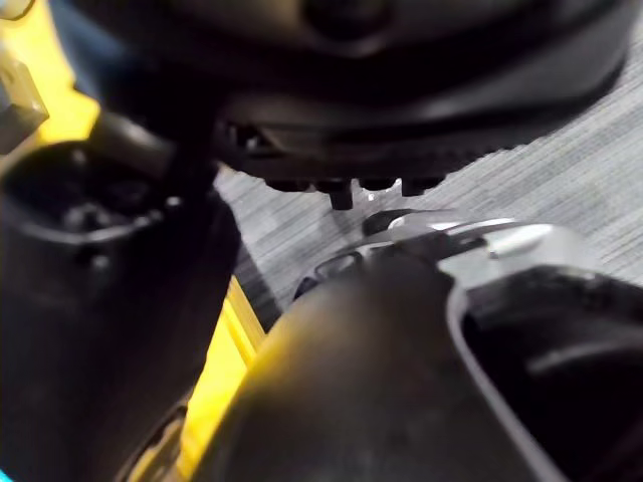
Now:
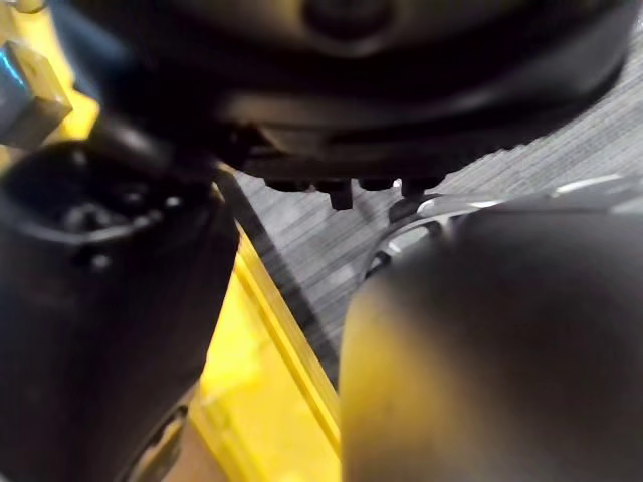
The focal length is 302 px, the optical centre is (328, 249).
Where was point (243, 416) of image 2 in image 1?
[211, 425]
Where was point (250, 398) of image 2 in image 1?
[218, 407]
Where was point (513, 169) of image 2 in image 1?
[483, 186]
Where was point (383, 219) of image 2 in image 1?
[359, 233]
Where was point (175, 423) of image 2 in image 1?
on the gripper
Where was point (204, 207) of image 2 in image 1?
on the gripper
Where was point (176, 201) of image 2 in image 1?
on the gripper
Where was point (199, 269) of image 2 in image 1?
on the gripper
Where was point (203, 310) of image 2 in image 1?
on the gripper
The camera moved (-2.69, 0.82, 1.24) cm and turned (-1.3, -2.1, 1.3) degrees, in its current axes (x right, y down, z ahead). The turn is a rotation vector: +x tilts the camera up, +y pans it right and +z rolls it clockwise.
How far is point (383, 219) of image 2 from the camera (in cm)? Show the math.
Same point in image 1: (359, 233)
Lens distortion: small
With the camera's turn undone = (359, 233) rotated by (1.3, 2.1, -1.3) degrees = (370, 225)
Shift in x = 370 − 383 = -13 px
Pixels from centre = 370 − 328 = 42 px
Depth = (focal length × move right − pixels from centre × move ahead) ÷ shift = (302 × (-2.69) − 42 × 1.24) ÷ (-13) = (-812.38 − 52.08) ÷ (-13) = -864.46 ÷ (-13) = 66.5 cm
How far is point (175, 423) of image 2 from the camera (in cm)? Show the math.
Same point in image 1: it moves with the camera, so can't triangulate
Depth ≈ 6.8 cm
